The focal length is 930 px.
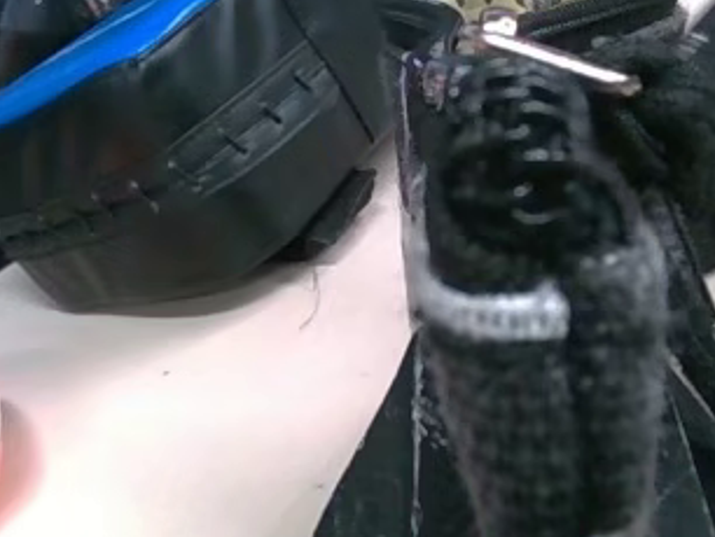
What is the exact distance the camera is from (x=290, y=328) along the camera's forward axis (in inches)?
15.30

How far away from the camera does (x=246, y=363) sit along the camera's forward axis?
1.240ft

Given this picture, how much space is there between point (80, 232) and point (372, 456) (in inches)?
15.53

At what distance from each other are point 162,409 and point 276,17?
0.572 feet

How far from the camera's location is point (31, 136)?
0.412 meters

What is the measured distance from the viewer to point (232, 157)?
39.0 centimetres

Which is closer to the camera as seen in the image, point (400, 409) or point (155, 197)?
point (400, 409)

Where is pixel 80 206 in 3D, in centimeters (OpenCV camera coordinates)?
(-12.4, -2.8, 42.7)

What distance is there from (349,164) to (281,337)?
0.303ft

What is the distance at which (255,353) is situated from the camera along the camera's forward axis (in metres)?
0.380

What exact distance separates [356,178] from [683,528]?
38.2 centimetres

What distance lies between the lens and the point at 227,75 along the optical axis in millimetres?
389

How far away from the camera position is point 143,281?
444mm

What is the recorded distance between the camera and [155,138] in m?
0.383

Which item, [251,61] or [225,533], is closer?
[225,533]

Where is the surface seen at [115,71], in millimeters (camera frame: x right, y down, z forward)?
(-95, -78, 373)
